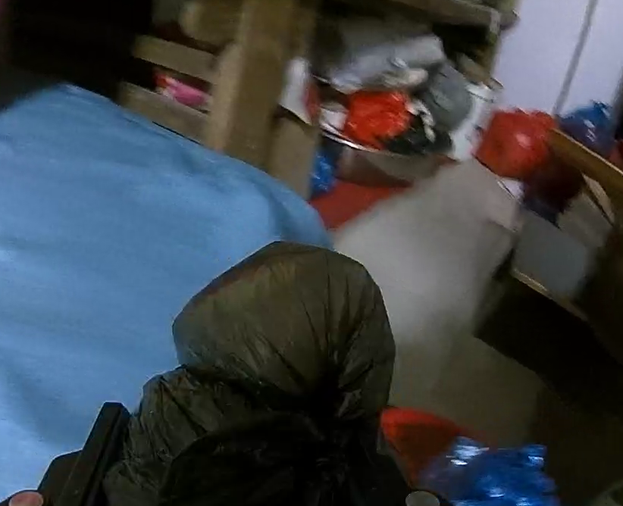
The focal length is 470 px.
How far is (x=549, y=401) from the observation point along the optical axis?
0.871 meters

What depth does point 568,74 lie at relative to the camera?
199.2 cm

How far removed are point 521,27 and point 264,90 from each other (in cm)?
191.7

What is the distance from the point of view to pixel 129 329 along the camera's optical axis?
289mm

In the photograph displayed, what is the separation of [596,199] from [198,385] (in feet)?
6.743

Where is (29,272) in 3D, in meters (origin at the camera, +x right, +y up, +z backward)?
(-0.204, -0.011, -0.295)

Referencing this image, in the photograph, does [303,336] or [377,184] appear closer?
[303,336]

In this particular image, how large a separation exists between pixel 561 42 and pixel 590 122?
1.368 ft

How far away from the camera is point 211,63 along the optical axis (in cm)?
68.5

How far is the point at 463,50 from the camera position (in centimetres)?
188.9

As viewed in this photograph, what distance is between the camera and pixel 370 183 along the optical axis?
146.9 centimetres

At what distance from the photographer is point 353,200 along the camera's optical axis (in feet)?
4.550

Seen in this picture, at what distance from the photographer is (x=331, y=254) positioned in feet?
0.375

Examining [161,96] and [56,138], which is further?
[161,96]

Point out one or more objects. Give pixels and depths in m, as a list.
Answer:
- cluttered wooden shelf (250, 64): 0.633 m

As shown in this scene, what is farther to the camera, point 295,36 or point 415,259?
point 415,259

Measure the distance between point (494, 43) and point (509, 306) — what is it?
4.708 ft

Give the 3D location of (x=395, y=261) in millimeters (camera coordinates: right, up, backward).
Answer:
(221, -20, -1212)
